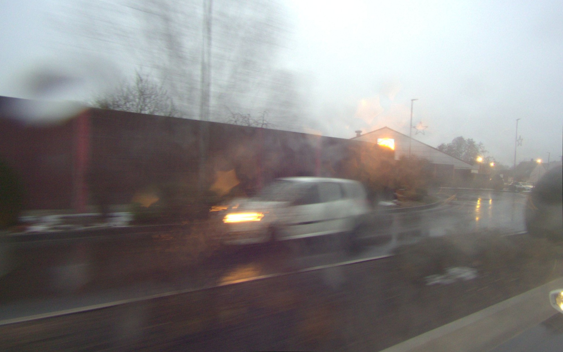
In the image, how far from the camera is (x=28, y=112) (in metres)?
8.07

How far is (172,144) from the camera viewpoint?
6.85ft

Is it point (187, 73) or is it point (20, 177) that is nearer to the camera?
point (187, 73)

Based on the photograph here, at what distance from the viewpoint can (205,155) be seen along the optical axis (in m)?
2.20

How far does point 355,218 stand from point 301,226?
1.59 m

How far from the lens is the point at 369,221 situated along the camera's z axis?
288 inches

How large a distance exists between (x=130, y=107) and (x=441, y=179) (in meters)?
40.4

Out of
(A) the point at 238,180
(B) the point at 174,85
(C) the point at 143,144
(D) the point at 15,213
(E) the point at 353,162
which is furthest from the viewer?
(E) the point at 353,162

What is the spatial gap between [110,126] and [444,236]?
5.06m

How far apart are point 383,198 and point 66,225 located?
42.1 feet

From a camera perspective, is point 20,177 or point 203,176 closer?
point 203,176

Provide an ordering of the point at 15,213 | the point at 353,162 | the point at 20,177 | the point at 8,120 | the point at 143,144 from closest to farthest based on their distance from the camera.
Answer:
the point at 143,144 → the point at 15,213 → the point at 20,177 → the point at 8,120 → the point at 353,162

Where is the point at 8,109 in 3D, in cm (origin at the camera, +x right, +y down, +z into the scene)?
(-749, -179, 787)

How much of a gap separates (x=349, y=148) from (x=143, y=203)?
44.1 ft

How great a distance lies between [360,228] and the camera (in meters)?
7.11

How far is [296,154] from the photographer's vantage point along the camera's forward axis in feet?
6.90

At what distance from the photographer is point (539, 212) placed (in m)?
6.45

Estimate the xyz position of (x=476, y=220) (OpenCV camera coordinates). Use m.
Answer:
(3.43, 0.72, 5.14)

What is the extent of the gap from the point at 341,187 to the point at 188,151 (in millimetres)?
5183

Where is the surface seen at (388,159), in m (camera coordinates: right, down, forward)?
(6.30, -1.09, 17.45)

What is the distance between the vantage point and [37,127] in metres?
8.22

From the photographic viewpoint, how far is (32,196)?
26.9 feet
